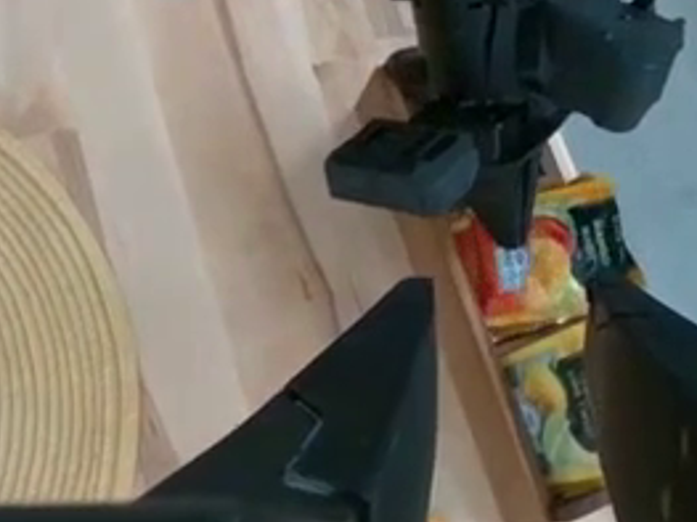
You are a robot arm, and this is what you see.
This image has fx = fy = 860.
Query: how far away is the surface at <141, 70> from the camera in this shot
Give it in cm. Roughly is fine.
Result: Estimated at 47cm.
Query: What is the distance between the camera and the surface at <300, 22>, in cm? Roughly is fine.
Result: Approximately 50cm.
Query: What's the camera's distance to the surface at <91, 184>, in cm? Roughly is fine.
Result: The surface at <91, 184> sits about 45cm away.
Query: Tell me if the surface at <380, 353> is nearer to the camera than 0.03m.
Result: no
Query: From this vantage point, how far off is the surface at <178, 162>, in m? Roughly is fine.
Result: 0.46m.
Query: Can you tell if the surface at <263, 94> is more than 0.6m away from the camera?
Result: no
